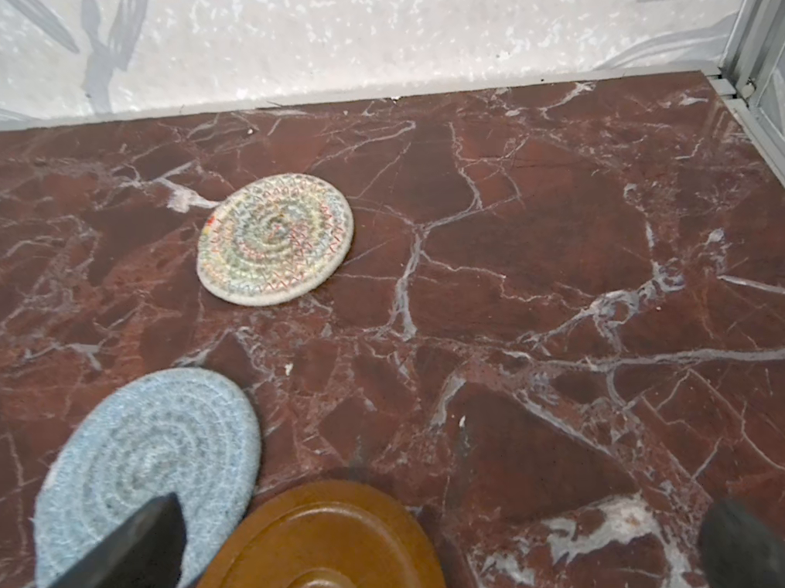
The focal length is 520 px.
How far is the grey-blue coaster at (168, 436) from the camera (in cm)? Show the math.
Actual size: about 10.6 cm
Edges: (44, 480), (255, 479)
Size in the image = sqrt((255 - 44)^2 + (480 - 479)^2) = 211 px
Distance from the camera = focal length * actual size / size in the image = 520 * 10.6 / 211 = 26.1 cm
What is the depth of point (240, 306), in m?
0.327
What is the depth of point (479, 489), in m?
0.251
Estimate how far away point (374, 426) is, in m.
0.274
